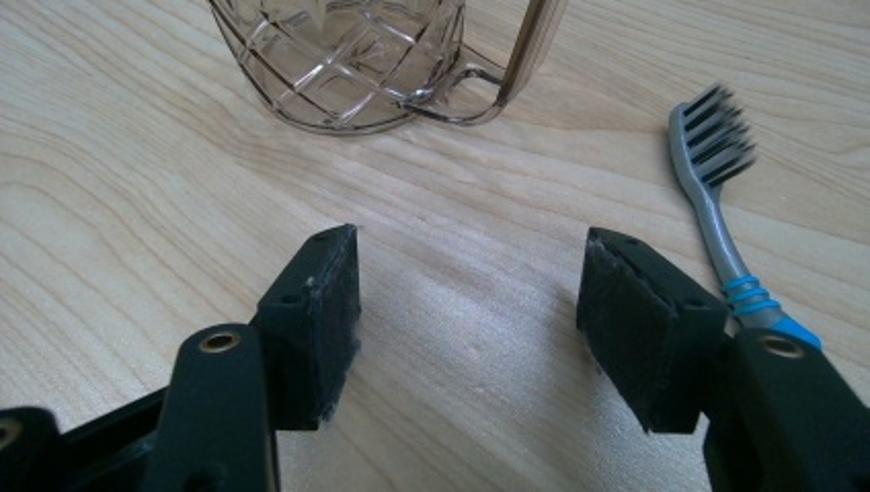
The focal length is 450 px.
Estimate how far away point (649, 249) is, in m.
0.082
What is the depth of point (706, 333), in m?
0.065
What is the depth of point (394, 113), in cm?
13.2
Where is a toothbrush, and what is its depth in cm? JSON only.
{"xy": [710, 146], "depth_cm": 11.7}
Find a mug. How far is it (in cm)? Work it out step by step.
Position in the image: (353, 66)
Endpoints: (241, 67), (534, 67)
Apparent span = 534 - 241 = 293 px
Real span: about 8.0 cm
Distance from the camera = focal length * real span / apparent span = 450 * 8.0 / 293 = 12.3 cm
